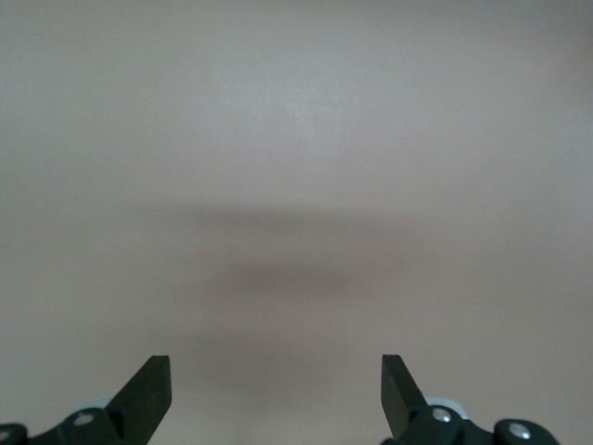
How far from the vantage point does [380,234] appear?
1.799 ft

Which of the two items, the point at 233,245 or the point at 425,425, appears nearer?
the point at 425,425

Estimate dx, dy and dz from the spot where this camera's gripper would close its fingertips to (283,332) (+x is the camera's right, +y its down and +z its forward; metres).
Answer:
(-0.014, 0.108, 0.412)

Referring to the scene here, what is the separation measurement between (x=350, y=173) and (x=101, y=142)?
36.7cm

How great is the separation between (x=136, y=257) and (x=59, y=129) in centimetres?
21.4

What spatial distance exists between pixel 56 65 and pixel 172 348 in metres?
0.451

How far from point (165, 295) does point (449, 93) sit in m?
0.522

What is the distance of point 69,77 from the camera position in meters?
0.500

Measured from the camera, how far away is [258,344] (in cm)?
57.9

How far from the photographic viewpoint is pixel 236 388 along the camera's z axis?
592 millimetres

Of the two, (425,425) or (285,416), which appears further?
(285,416)

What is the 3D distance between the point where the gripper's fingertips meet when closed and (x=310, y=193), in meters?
0.388

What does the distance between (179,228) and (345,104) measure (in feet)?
1.002

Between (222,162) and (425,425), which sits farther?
(222,162)

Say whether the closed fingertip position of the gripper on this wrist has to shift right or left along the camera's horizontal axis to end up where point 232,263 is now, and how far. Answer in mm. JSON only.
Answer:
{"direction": "left", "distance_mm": 94}

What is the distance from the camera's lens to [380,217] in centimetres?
54.3

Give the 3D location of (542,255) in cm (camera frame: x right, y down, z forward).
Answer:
(37.7, 4.5, 55.2)

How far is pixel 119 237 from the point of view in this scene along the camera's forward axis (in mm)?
545

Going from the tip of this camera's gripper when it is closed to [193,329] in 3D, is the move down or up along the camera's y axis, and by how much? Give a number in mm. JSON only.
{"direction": "down", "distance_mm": 103}

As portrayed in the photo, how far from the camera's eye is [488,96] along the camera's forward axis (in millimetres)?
508

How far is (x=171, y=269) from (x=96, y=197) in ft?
0.502

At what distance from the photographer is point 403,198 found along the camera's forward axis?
53.7 cm

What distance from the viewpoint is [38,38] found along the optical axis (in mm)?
493

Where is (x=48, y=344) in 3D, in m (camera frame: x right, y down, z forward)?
(-0.409, 0.192, 0.580)

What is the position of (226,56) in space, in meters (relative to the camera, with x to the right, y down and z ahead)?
(-0.101, -0.236, 0.494)
